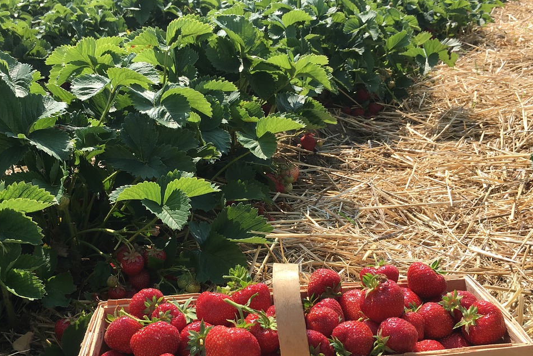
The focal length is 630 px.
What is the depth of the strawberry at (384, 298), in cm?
56.1
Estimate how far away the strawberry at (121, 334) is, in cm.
58.3
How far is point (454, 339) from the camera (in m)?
0.574
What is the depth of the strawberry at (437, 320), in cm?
58.0
